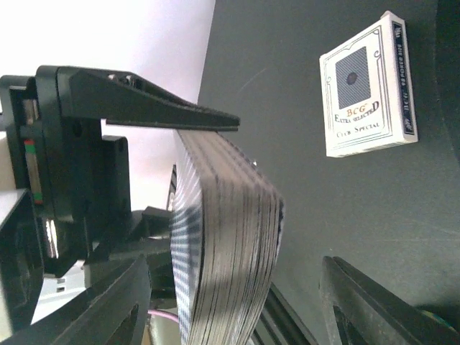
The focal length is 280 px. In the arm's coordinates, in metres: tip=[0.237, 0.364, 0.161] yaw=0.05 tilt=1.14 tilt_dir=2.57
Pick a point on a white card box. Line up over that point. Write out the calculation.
White card box: at (366, 84)
Where the gripper would land: (235, 271)
Gap right in the image ≈ -0.039 m, ignoring height (the point only appears right of the landing spot because of the viewpoint)
Gap up in the image ≈ 0.109 m
Image right, in the arm's axes = (cos(yaw), sin(yaw)) = (cos(0.05), sin(0.05)) = (0.999, 0.050)
Image up, in the arm's axes = (-sin(yaw), cos(yaw)) = (-0.050, 0.999)
Move = gap right × image right + gap up × image up = -0.039 × (0.999, 0.050) + 0.109 × (-0.050, 0.999) = (-0.044, 0.107) m
New position = tip + move = (0.237, 0.364) + (-0.044, 0.107) = (0.193, 0.471) m
Length of the move = √((-0.044)² + 0.107²) = 0.116 m
Lined up already (within 0.02 m)? 0.116 ≥ 0.02, so no
